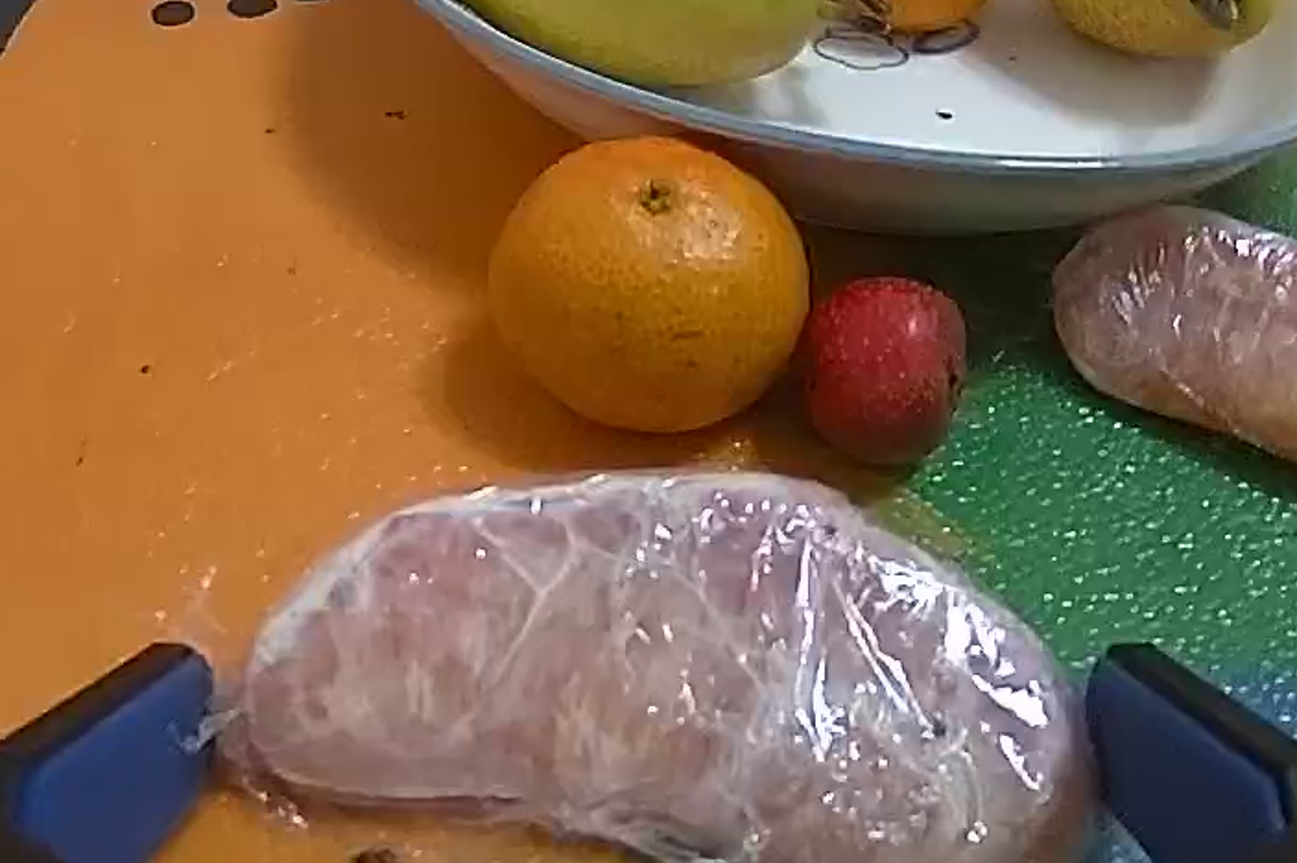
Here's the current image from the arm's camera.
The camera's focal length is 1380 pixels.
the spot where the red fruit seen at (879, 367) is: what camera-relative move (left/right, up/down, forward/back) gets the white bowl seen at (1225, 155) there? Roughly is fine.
54 mm to the left, 31 mm down, 8 mm back
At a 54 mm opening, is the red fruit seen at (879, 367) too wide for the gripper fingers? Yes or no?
no
